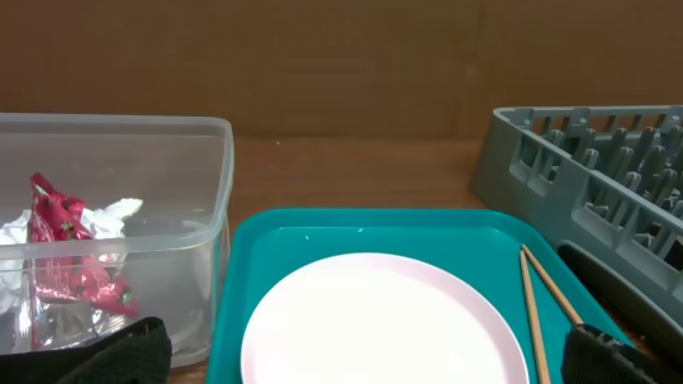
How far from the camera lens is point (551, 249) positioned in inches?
15.31

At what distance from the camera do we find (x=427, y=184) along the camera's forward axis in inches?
20.53

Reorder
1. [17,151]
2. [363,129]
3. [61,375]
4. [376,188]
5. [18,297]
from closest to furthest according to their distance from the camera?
[61,375], [18,297], [17,151], [376,188], [363,129]

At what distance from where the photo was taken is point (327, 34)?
0.549 meters

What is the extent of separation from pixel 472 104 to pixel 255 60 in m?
0.328

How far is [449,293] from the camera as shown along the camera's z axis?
326 millimetres

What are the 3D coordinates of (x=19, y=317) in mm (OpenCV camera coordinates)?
(-203, 79, 271)

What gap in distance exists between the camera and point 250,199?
0.459 meters

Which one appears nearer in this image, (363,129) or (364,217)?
(364,217)

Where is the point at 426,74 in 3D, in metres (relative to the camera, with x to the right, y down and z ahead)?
(0.124, -0.172, 0.595)

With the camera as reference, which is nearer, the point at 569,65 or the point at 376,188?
the point at 376,188

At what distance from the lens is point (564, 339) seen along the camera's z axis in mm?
309

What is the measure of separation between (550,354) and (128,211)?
34.3 centimetres

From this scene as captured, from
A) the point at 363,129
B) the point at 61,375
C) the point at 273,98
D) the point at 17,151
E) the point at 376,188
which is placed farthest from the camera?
the point at 363,129

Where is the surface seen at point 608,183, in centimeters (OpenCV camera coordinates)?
(23.0, -0.8, 33.7)

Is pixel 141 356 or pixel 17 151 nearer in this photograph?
pixel 141 356

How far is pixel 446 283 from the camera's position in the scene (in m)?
0.330

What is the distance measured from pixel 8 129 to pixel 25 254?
196 mm

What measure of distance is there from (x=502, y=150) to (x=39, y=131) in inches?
17.47

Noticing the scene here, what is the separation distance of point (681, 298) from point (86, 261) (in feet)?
1.295

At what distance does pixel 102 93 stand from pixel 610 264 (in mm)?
612

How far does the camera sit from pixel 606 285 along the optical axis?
348mm

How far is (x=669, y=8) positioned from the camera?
596 mm
